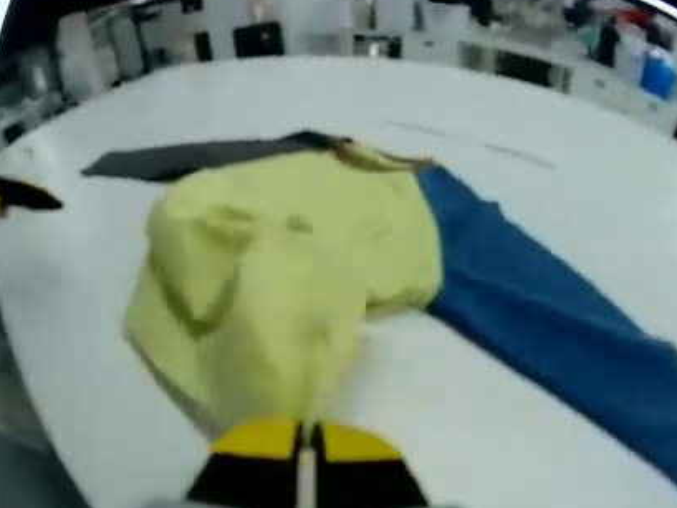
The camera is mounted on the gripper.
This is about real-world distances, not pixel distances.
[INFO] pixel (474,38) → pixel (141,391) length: 2658 millimetres.
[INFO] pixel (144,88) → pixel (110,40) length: 4965 millimetres.
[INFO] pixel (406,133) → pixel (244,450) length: 488 millimetres.
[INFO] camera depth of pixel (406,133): 492 millimetres.
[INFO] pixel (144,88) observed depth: 1148 millimetres.
